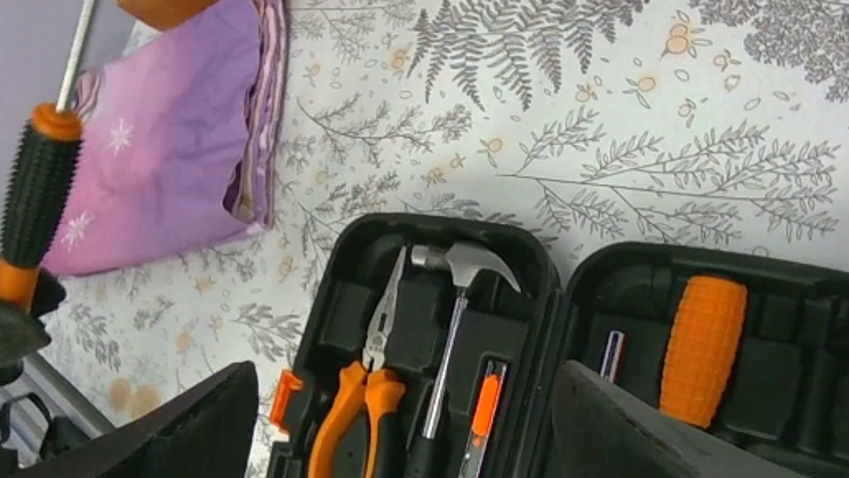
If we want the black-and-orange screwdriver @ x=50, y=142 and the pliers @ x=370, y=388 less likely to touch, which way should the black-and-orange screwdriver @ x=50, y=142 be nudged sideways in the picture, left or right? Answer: left
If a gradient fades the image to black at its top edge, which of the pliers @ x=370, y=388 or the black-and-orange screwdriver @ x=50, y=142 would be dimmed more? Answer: the black-and-orange screwdriver
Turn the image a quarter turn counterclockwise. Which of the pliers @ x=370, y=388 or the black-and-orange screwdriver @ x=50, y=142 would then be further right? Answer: the pliers
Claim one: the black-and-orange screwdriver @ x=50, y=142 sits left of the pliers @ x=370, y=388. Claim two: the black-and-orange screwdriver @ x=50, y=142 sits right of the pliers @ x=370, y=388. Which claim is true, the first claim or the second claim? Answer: the first claim
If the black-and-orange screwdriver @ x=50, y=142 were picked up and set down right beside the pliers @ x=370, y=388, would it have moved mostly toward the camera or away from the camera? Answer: away from the camera
